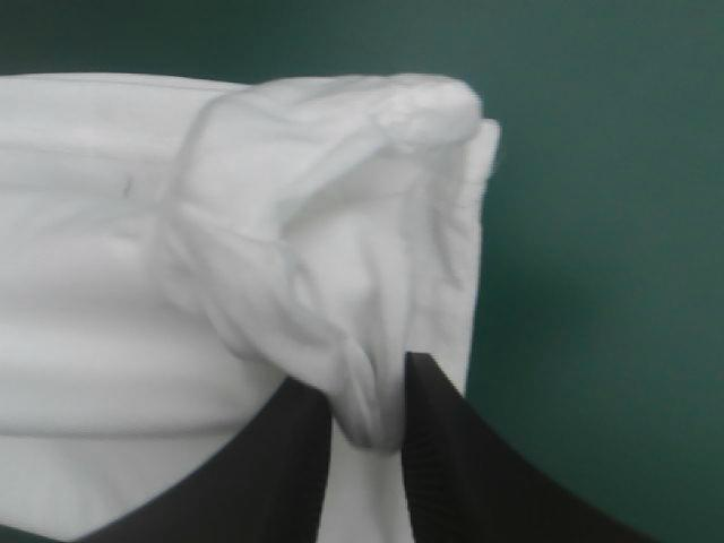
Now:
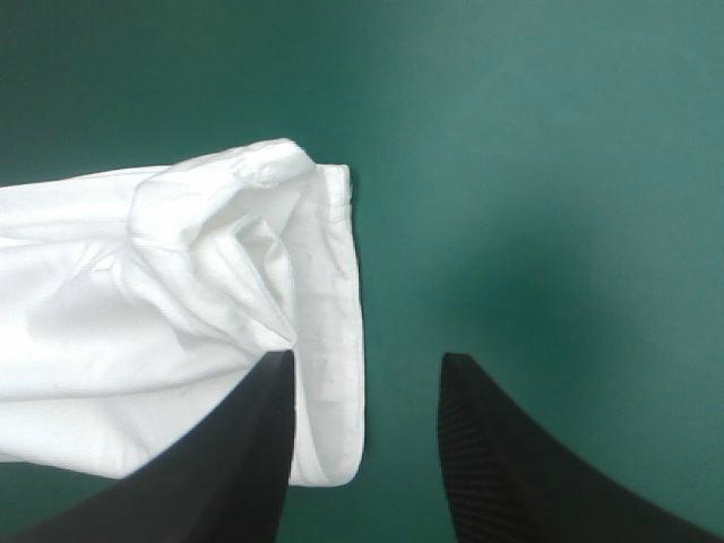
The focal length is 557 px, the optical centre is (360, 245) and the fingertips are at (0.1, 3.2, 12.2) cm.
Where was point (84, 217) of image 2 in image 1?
[39, 142]
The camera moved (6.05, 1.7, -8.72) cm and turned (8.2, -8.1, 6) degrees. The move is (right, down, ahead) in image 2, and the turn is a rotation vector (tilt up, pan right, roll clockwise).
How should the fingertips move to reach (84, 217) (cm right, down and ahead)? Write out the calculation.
Same point in image 1: (39, 142)
Lens distortion: small
With the camera's turn undone = (39, 142) rotated by (-8.2, 8.1, -6) degrees = (135, 254)
Shift in x = 135 - 84 = 51 px
Pixels from centre = 135 - 360 = -225 px
Depth = (focal length * move right - pixels from centre * move ahead) / shift = (557 * 6.05 - (-225) * (-8.72)) / 51 = (3369.85 - 1962) / 51 = 1407.85 / 51 = 27.6 cm
Right of the camera: about -13.5 cm
Down from the camera: about -1.4 cm
Offset = (right, down, depth) - fingertips = (-13.5, -1.4, 27.6) - (0.1, 3.2, 12.2) = (-13.6, -4.6, 15.4) cm
If I closed now, would that point be between the fingertips? no
